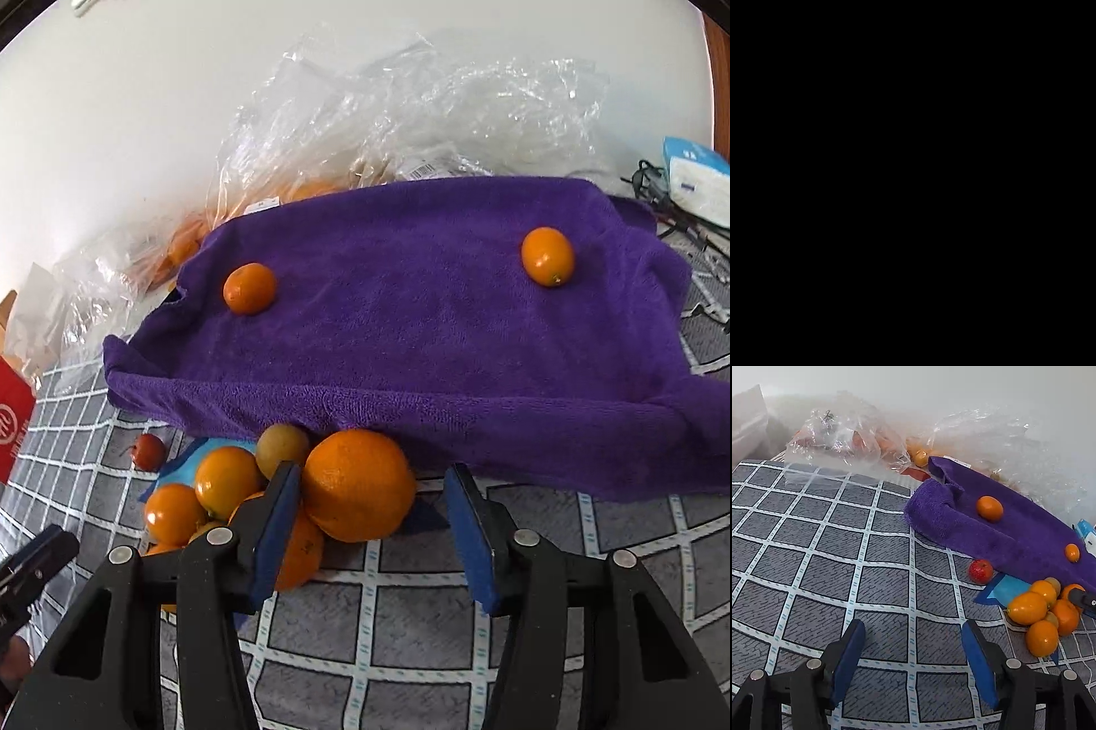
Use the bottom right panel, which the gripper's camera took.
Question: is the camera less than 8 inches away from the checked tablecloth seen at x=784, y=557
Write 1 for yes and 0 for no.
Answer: 1

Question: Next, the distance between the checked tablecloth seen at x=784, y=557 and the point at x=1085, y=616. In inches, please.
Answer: around 14.6 inches

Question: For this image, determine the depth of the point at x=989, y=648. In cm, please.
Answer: around 8.1 centimeters

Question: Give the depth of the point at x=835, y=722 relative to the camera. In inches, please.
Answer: around 2.7 inches

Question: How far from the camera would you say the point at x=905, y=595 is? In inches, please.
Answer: around 5.7 inches

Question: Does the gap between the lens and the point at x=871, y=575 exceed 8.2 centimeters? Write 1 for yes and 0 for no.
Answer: 1

